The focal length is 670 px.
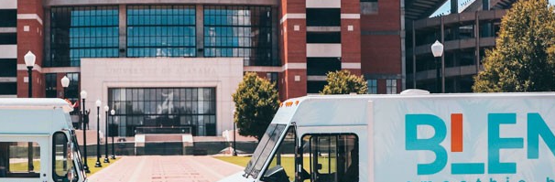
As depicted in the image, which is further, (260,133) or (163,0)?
(163,0)

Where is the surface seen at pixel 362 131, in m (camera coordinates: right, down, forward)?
(1.12, 0.55, 9.23)

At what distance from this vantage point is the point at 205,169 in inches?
1501

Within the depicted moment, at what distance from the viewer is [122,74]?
78.2 m

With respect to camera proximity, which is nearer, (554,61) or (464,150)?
(464,150)

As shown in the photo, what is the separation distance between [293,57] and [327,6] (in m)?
7.08

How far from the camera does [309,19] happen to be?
7992cm

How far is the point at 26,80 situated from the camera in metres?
75.0

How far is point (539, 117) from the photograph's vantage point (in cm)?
962

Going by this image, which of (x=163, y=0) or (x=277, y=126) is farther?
(x=163, y=0)

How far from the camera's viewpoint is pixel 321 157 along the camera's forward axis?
362 inches

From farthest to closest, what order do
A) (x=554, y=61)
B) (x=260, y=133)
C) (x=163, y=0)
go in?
(x=163, y=0) > (x=260, y=133) > (x=554, y=61)

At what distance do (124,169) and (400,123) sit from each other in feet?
104

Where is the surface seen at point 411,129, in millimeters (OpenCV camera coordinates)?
(1794, 526, 9349)

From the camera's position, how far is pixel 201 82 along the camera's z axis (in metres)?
79.5

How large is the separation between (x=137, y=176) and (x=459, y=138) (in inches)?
965

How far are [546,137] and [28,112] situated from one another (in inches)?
277

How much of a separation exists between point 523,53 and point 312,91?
33.5 m

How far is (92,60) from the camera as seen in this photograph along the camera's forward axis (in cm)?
7765

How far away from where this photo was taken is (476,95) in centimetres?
946

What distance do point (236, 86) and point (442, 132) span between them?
70834 millimetres

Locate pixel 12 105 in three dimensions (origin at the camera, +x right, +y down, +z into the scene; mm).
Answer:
(-3532, 192, 8597)

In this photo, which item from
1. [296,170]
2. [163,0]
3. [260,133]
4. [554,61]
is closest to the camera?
[296,170]
